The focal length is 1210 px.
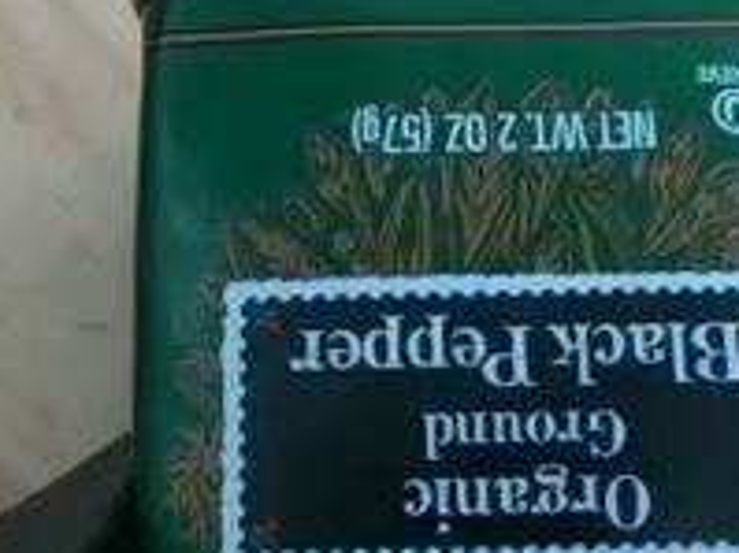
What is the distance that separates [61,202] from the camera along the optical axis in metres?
0.129

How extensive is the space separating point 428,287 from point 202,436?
2.0 cm

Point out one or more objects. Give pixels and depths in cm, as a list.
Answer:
- green black-pepper tin (484,480): 8.5 cm

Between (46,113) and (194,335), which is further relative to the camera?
(46,113)

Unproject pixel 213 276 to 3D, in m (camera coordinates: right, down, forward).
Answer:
(-0.011, 0.000, 0.090)

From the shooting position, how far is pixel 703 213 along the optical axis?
0.091 m

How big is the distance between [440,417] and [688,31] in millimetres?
36

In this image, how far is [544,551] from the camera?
0.084m

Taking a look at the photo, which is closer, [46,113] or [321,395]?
[321,395]

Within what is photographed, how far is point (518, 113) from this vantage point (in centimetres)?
9.3

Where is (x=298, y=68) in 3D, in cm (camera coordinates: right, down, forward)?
(-0.5, -1.6, 9.5)

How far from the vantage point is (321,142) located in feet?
0.304

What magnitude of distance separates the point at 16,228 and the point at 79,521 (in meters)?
0.051

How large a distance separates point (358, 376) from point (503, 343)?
11 mm

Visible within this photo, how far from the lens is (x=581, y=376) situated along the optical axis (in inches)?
3.44

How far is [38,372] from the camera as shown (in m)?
0.124

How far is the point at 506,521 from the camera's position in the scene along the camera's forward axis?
0.085m
